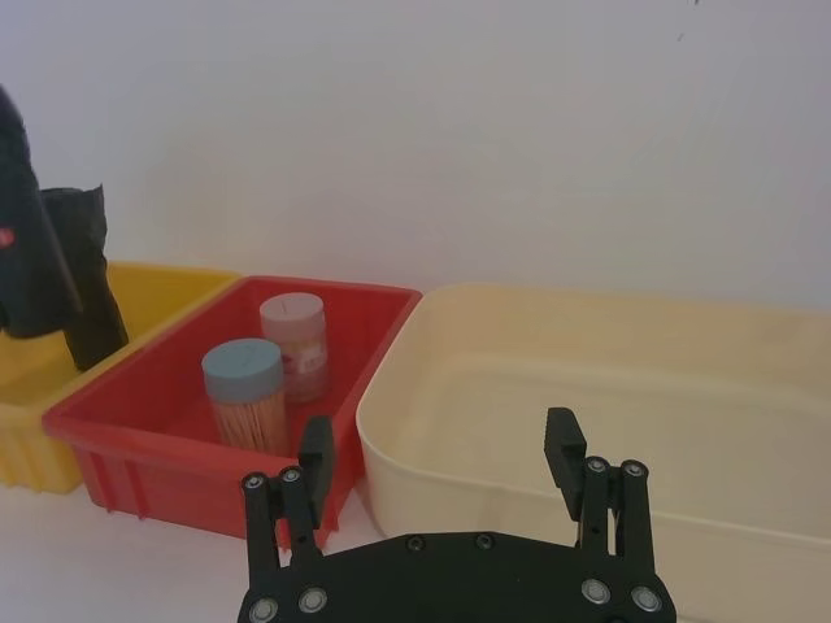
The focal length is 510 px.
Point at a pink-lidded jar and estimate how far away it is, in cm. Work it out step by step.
Position in the image: (292, 317)
Endpoints: (289, 293), (303, 401)
Size in pixels = √((303 - 289)² + (401 - 293)²) = 109 px
Real size ≈ 8.8 cm
Depth = focal length · real size / size in pixels = 510 · 8.8 / 109 = 41.2 cm
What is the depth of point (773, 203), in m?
0.395
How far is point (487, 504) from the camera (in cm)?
23.7
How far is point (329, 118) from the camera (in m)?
0.478
